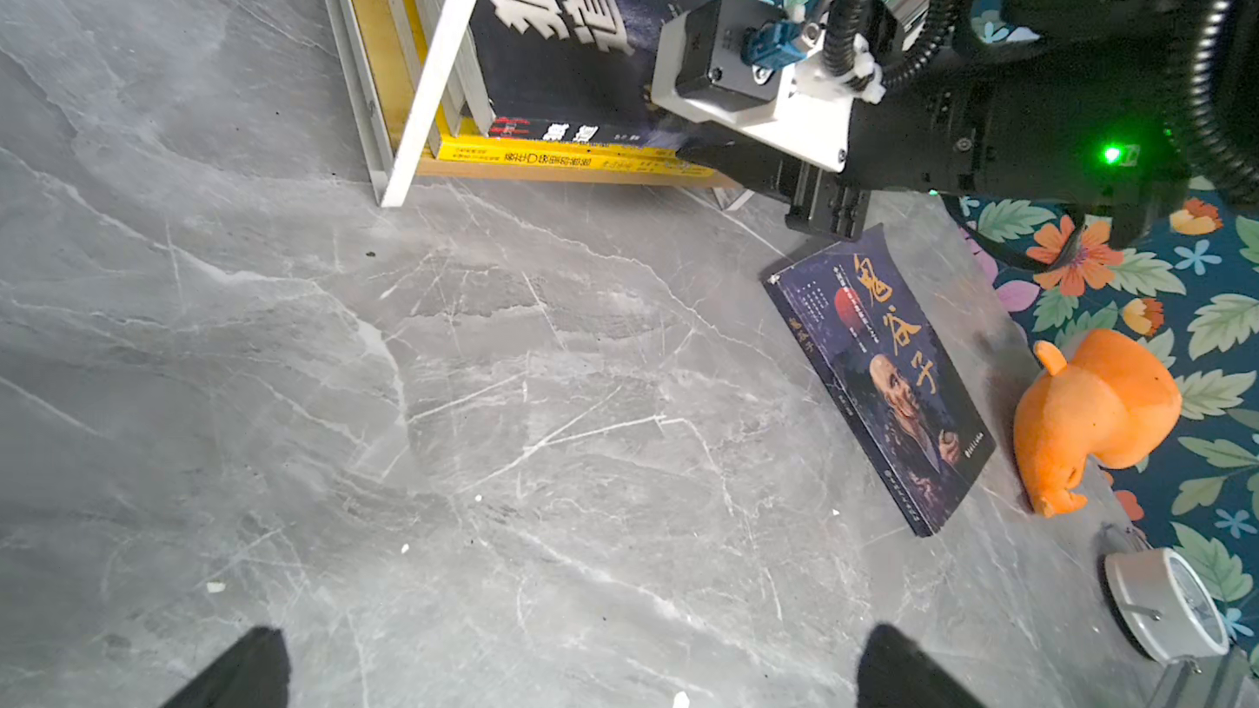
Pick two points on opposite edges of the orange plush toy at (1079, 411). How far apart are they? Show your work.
Physical span ≈ 11.5 cm
Opposite edges: (1045, 369), (1124, 467)
Span in the image = √((1124 - 1045)² + (467 - 369)²) = 126 px
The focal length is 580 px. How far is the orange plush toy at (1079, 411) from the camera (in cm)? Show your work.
Depth = focal length · physical span / span in the image = 580 · 11.5 / 126 = 52.9 cm
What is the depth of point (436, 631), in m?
0.246
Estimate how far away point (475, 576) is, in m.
0.263
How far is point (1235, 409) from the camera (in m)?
0.594
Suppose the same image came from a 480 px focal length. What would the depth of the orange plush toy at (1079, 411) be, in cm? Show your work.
Depth = focal length · physical span / span in the image = 480 · 11.5 / 126 = 43.8 cm
